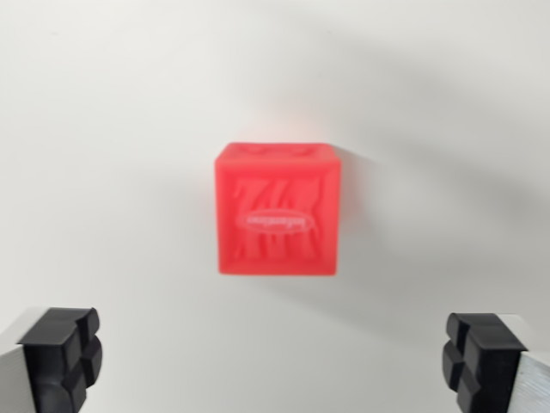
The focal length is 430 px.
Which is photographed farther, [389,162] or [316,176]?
[389,162]

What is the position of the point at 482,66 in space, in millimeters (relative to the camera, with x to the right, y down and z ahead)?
(101, -71, 219)

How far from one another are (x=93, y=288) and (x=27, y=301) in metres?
0.040

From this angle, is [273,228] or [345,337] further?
[345,337]

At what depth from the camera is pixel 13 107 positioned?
0.738 feet

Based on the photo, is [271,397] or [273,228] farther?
[271,397]

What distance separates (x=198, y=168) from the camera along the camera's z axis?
0.769 feet

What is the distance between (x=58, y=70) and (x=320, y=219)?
0.498ft

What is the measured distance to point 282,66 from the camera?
0.721ft

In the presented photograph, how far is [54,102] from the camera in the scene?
0.225 metres

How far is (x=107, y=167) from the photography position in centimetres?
23.4

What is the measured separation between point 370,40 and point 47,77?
163mm

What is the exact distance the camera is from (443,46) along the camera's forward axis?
217 millimetres

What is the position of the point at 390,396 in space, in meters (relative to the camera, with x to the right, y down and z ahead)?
(0.068, 0.118, 0.274)

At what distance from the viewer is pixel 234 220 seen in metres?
0.188

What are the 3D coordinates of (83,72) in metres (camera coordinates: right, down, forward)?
(-0.099, -0.068, 0.220)

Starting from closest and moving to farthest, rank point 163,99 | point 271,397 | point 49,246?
point 163,99, point 49,246, point 271,397

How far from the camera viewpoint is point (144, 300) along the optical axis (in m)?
0.256

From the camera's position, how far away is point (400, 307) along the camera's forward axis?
0.257 m

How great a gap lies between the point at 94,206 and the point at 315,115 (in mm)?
130

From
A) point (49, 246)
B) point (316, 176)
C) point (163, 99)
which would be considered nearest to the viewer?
point (316, 176)

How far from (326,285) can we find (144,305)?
4.21 inches

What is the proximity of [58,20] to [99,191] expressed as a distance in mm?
86
